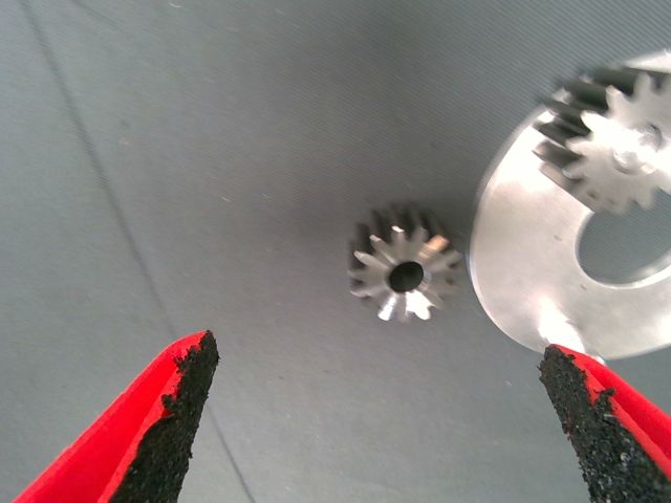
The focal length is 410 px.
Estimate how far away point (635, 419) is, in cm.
7.2
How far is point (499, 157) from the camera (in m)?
0.155
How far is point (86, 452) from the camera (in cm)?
6.1
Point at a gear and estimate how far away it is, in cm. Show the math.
Position in the image: (404, 264)
Opposite edges: (399, 319), (411, 206)
Apparent size = √((411 − 399)² + (319 − 206)²) = 114 px
Real size ≈ 4.6 cm
Distance from the camera = focal length × real size ÷ apparent size = 410 × 4.6 ÷ 114 = 16.5 cm
